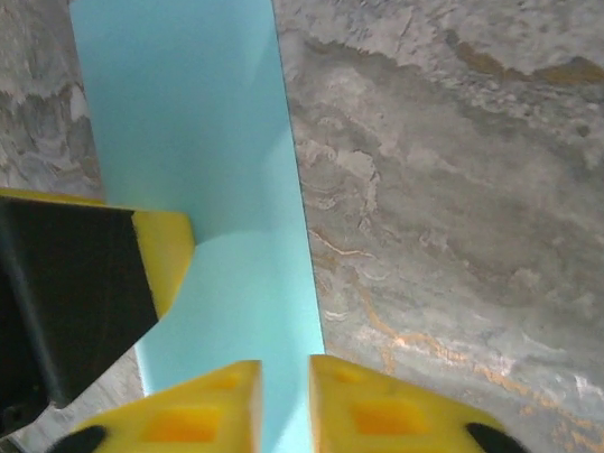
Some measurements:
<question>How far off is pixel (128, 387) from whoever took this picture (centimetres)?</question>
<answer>About 24.5 centimetres.</answer>
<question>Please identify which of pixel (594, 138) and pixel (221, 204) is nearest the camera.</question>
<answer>Pixel (594, 138).</answer>
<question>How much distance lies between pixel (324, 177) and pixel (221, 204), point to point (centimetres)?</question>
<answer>About 4.9 centimetres.</answer>
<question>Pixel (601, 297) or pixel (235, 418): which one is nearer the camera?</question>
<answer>Pixel (235, 418).</answer>
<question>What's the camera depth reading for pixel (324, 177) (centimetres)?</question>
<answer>About 13.1 centimetres.</answer>
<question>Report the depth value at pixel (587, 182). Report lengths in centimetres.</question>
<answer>About 9.1 centimetres.</answer>
